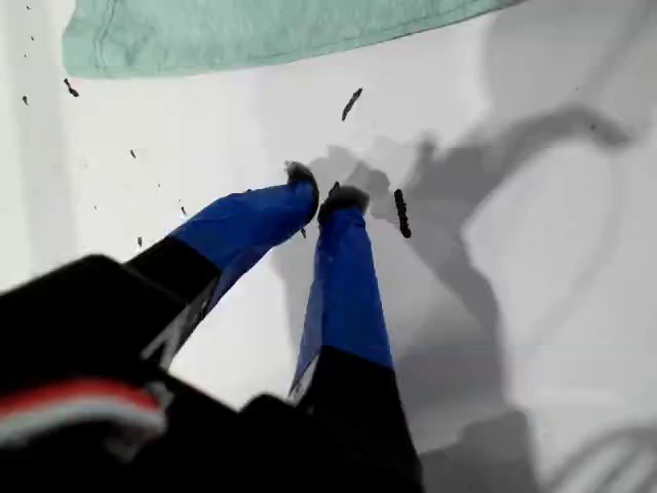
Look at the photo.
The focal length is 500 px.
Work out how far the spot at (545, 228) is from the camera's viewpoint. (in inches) approximately 6.1 inches
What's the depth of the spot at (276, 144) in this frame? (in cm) approximately 19.2 centimeters
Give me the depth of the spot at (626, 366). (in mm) approximately 154 millimeters
